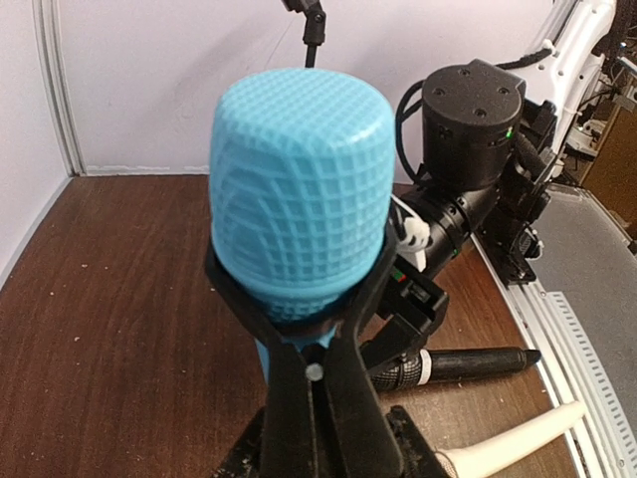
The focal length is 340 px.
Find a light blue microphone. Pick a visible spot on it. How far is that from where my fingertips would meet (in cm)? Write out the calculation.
Where the fingertips would meet: pixel (331, 423), depth ≈ 9.3 cm
Light blue microphone: pixel (302, 151), depth ≈ 7.1 cm
Ahead = object depth - fingertip depth = 7.1 - 9.3 = -2.2 cm
Right of the fingertips ≈ -0.7 cm
Down from the fingertips ≈ -7.4 cm
Straight-line distance = √(ahead² + right² + down²) = √((-2.2)² + (-0.7)² + (-7.4)²) = 7.8 cm
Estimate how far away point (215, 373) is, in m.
0.299
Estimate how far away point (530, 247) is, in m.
0.513
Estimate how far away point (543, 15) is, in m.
0.431
